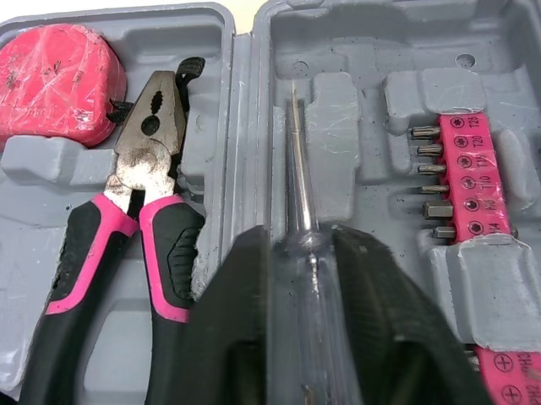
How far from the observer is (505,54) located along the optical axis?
13.4 cm

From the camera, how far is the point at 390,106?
123 millimetres

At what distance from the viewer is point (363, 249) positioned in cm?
8.1

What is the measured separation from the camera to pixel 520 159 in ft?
0.367

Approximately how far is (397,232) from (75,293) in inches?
4.35

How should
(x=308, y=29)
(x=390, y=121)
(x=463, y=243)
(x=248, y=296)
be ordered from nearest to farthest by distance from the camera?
(x=248, y=296) → (x=463, y=243) → (x=390, y=121) → (x=308, y=29)

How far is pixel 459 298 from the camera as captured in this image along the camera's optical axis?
0.098 m

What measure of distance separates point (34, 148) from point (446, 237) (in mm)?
160

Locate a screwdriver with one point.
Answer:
[297,194]

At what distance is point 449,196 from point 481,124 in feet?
0.094

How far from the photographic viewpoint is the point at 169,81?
0.139 metres

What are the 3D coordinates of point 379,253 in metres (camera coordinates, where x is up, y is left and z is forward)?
(-0.012, -0.026, 0.080)

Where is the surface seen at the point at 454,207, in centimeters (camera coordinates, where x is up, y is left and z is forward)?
(-0.2, -5.9, 10.8)

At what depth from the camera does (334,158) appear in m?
0.119

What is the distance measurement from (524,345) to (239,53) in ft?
0.456

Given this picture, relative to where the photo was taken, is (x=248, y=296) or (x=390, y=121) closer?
(x=248, y=296)

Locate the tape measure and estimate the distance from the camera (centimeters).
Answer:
(54, 76), 14.3 centimeters

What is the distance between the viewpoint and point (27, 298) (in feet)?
0.376

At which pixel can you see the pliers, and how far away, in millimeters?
(148, 160), 127 millimeters

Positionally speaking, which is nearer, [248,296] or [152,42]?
[248,296]

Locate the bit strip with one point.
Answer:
[470,185]
